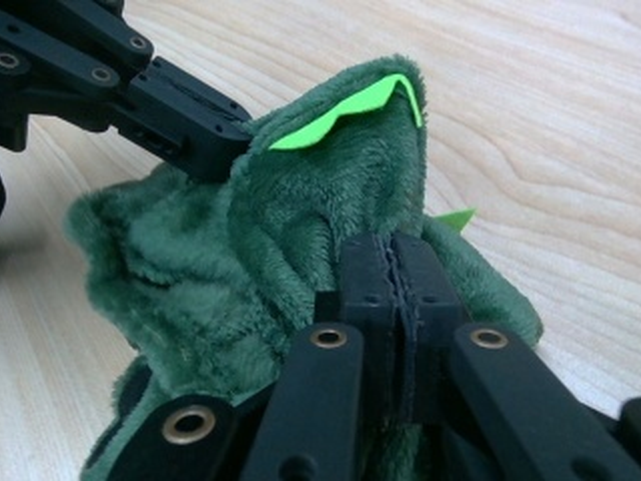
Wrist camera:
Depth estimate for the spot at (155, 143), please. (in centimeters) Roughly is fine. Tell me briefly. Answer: Depth: 15 centimetres.
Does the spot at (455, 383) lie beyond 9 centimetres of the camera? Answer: No.
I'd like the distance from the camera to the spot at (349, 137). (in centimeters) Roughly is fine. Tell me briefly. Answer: Depth: 12 centimetres.
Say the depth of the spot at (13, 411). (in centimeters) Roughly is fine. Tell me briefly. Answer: 19 centimetres, roughly.
